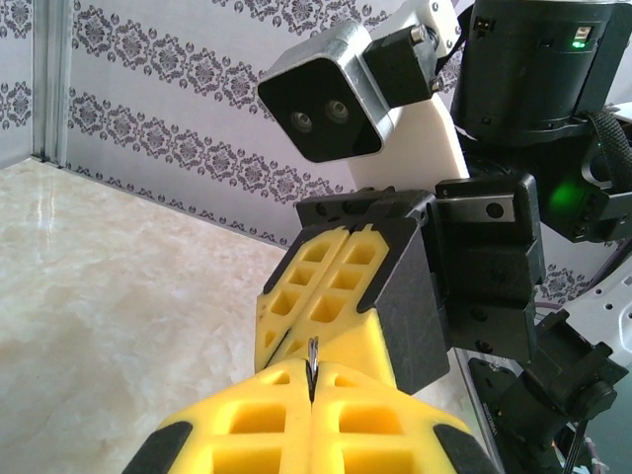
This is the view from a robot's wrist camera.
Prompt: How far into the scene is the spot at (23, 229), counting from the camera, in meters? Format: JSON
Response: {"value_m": 0.466}

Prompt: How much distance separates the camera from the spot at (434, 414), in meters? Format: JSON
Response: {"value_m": 0.067}

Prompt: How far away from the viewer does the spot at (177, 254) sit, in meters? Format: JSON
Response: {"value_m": 0.527}

